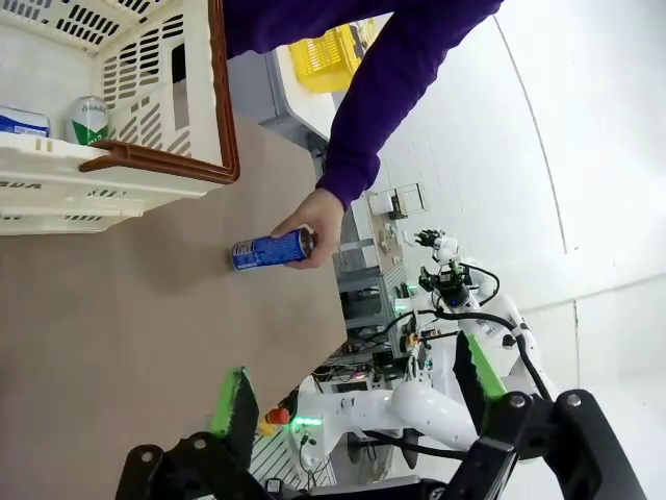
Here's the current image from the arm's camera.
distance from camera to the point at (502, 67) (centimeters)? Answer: 353.1 cm or so.
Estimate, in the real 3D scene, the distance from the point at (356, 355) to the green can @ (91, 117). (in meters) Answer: ~2.781 m
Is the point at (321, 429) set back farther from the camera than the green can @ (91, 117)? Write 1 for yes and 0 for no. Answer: 1
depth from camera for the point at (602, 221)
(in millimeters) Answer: I'd say 3437 mm.
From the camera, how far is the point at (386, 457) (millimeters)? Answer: I'd estimate 3687 mm.
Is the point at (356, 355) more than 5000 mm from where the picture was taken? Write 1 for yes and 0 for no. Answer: 0
